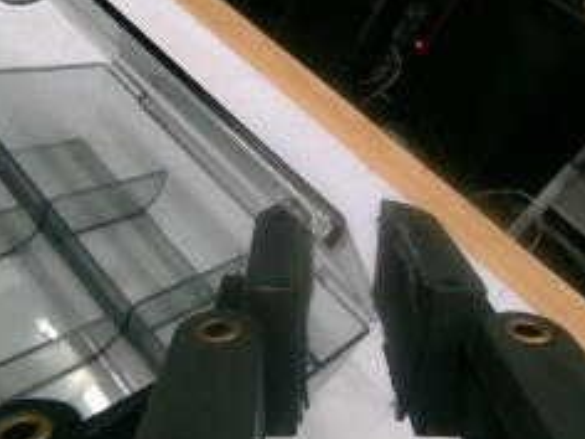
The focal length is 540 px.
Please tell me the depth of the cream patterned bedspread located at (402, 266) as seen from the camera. I can't spot any cream patterned bedspread.
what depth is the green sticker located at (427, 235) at The camera can't see the green sticker from here.
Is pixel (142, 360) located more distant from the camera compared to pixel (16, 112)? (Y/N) N
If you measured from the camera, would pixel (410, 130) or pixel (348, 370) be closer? pixel (348, 370)
